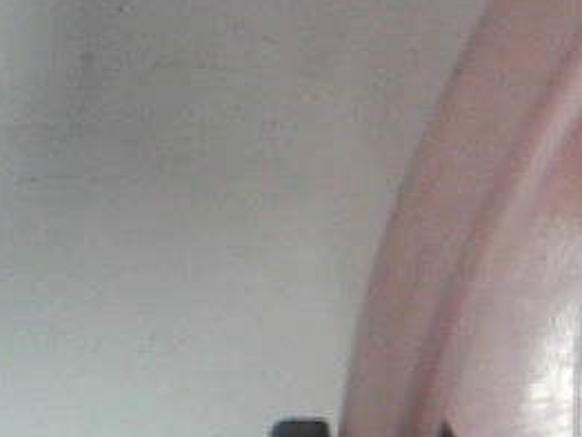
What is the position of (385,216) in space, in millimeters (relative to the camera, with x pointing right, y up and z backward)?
(16, 0, -185)

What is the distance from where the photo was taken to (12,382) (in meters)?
0.17

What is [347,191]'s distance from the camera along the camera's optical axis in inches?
7.12

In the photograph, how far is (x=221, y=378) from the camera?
18.2cm

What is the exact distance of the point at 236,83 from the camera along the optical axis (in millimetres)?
167

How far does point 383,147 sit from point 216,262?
3.3 centimetres

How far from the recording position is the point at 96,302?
0.17 m

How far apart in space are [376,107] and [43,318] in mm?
61

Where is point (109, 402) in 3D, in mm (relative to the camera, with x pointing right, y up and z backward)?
(-28, -29, -175)

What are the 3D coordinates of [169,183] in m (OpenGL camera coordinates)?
(-0.018, 0.005, -0.167)

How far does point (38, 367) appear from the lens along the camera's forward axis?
16.9cm

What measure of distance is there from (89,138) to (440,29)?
59 mm

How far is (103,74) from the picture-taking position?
6.21 inches

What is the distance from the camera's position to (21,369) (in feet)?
0.55

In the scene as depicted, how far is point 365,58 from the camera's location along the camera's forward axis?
0.572ft

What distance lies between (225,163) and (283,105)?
0.01m
